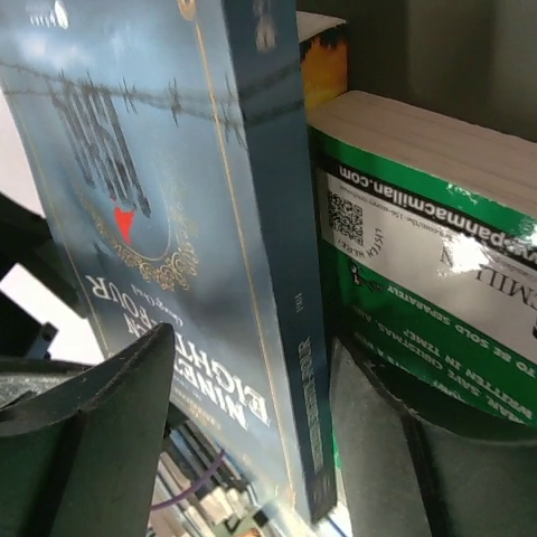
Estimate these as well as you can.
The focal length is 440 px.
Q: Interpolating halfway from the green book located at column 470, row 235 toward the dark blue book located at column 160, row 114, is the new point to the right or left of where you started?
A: Left.
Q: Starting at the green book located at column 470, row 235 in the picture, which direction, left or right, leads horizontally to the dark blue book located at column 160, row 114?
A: Left.
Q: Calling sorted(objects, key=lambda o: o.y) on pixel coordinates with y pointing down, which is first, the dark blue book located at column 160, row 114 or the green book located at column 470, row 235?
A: The dark blue book.
